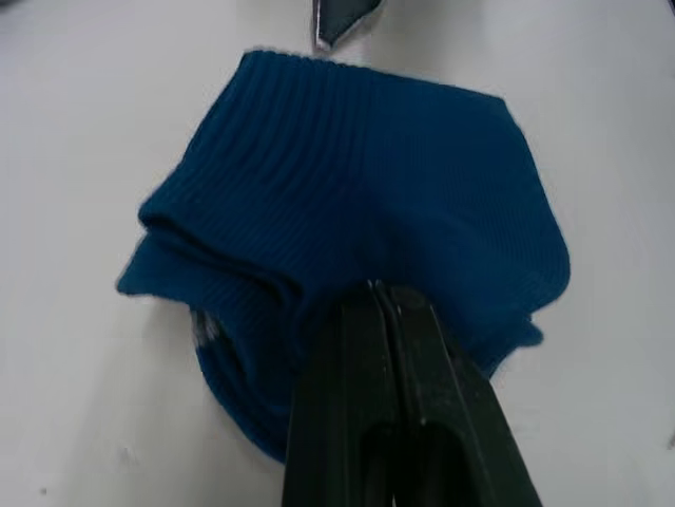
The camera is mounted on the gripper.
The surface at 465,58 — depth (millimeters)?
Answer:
156
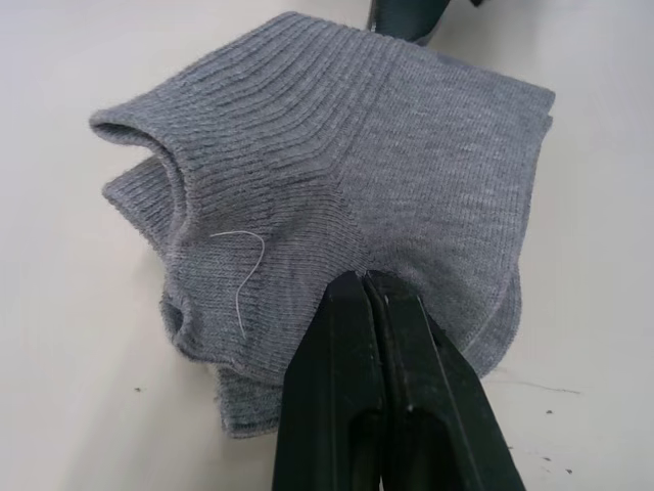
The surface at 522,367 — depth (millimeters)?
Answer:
100
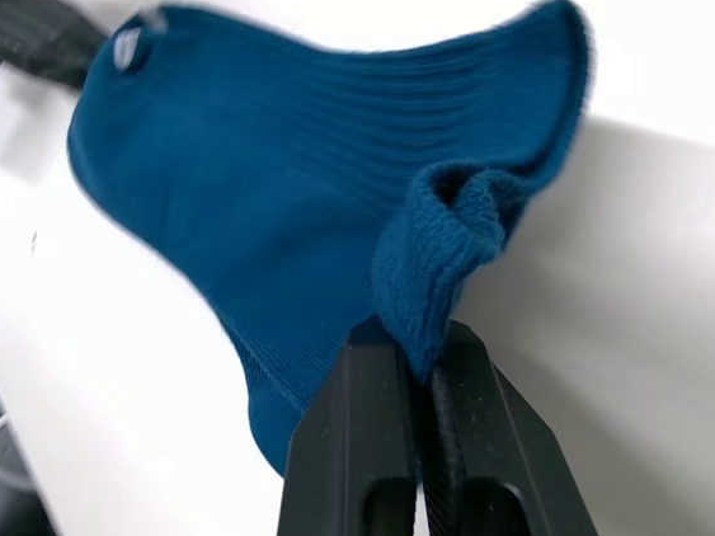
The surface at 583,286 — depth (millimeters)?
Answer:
101
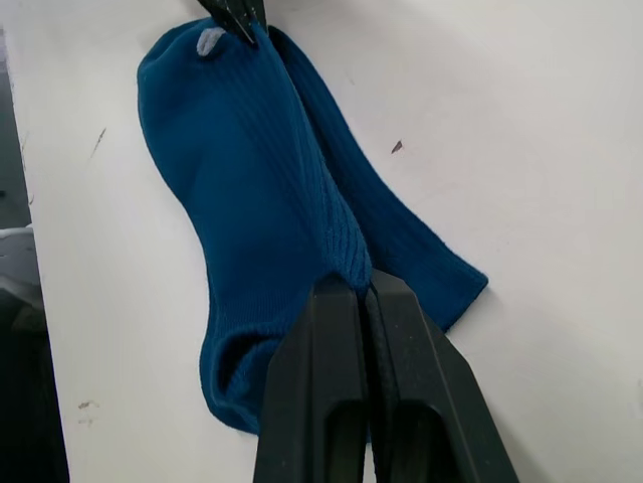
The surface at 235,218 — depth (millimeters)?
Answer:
150
